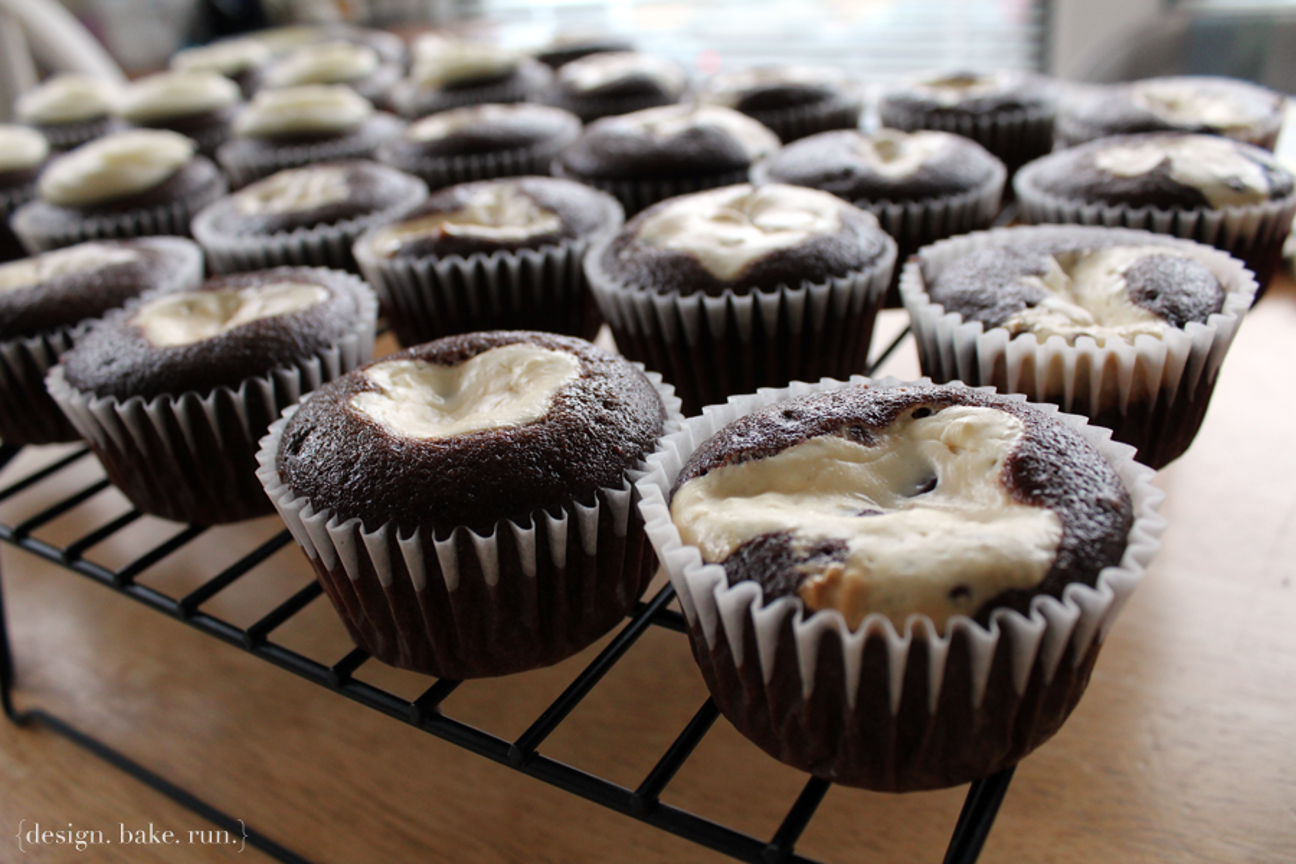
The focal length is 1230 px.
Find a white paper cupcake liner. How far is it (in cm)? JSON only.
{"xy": [883, 667], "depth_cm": 15.7}
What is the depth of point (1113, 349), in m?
0.220
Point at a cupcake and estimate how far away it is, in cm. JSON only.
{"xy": [897, 573], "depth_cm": 15.9}
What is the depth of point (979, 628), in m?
0.154
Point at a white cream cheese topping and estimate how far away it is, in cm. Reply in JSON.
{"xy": [905, 524], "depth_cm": 16.8}
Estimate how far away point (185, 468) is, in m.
0.248
